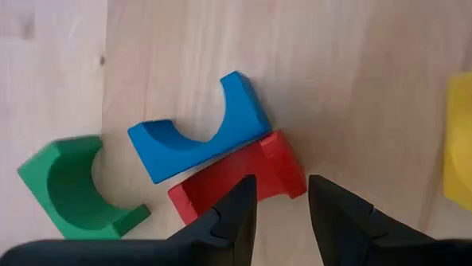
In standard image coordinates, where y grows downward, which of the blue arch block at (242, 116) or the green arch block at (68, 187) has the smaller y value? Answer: The blue arch block
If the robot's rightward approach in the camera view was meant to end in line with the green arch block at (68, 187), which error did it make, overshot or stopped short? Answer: Overshot
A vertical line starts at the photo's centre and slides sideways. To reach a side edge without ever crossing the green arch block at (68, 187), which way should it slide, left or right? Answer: Right
